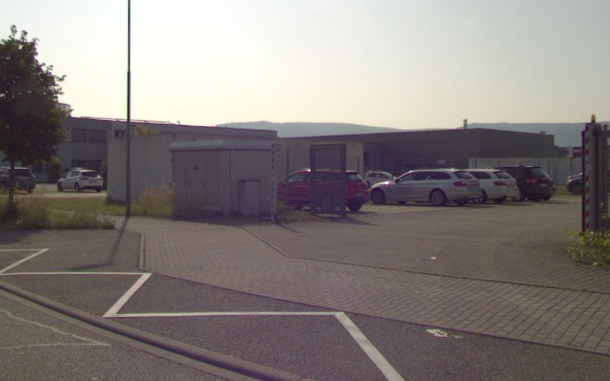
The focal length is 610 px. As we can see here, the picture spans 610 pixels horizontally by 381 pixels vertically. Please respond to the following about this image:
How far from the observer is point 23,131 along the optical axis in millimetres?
17454

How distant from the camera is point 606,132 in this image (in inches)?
435

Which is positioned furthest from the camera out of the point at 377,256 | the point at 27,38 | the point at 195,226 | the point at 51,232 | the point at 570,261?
the point at 27,38

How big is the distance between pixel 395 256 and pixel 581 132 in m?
3.96

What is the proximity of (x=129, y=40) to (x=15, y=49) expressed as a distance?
11.9 feet

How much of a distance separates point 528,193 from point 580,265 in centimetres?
1955

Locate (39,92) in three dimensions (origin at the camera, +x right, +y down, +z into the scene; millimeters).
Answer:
(-7891, -2807, 17457)

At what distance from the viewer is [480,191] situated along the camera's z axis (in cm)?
2519

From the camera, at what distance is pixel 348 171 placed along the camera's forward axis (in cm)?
1819

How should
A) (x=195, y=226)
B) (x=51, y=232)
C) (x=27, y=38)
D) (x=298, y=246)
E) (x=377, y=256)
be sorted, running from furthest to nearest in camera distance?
(x=27, y=38) → (x=195, y=226) → (x=51, y=232) → (x=298, y=246) → (x=377, y=256)

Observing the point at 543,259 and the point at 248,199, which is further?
the point at 248,199

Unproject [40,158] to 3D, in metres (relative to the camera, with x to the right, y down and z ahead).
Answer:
(-7.87, -0.92, 17.58)

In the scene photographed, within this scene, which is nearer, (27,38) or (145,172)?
(27,38)

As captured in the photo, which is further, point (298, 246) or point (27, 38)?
point (27, 38)

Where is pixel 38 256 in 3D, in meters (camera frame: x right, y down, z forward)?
(-5.00, 1.20, 11.20)

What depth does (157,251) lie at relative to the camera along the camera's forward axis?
38.8 ft

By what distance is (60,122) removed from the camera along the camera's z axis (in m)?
18.1

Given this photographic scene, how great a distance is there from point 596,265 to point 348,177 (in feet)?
30.8

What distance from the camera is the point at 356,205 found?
20.5 m

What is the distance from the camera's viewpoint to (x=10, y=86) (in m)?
16.5

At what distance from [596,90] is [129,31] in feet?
45.5

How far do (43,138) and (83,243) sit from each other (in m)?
5.76

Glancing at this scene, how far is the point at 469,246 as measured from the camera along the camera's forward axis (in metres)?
11.8
